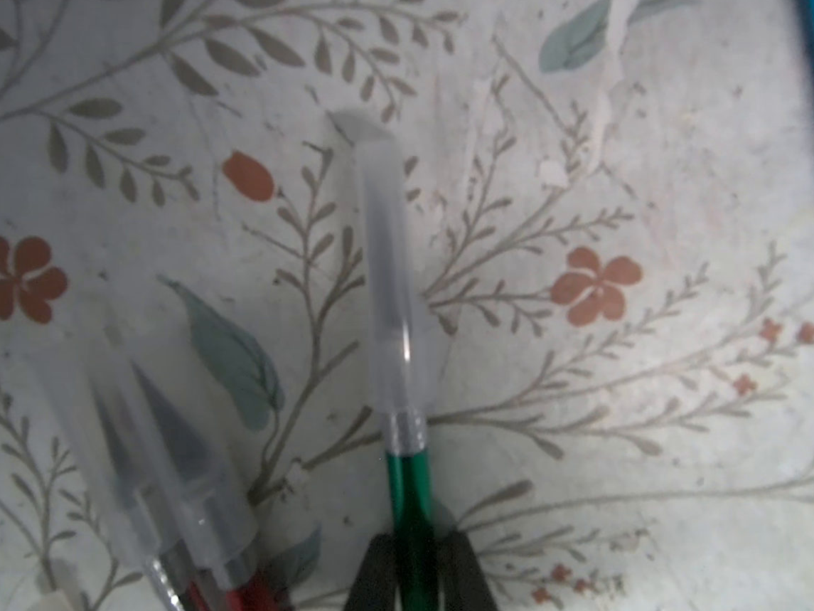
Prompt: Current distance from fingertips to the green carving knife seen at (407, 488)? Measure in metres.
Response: The gap between the jaw tips and the green carving knife seen at (407, 488) is about 0.020 metres.

